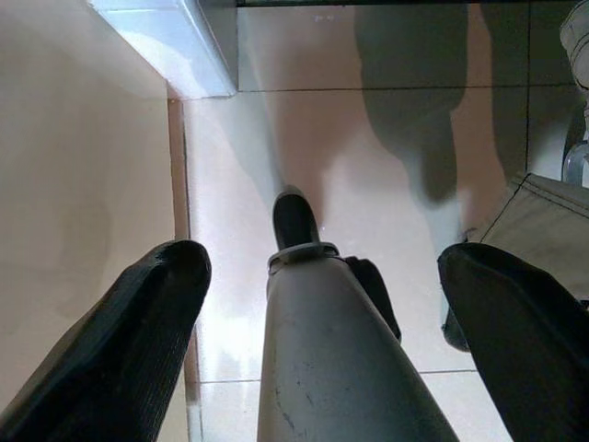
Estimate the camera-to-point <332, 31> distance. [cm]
57.4 centimetres
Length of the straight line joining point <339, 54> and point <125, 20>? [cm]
33.5 centimetres
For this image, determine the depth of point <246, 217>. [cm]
60.5 centimetres
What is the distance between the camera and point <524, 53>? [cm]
58.3 centimetres
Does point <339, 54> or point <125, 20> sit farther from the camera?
Point <339, 54>
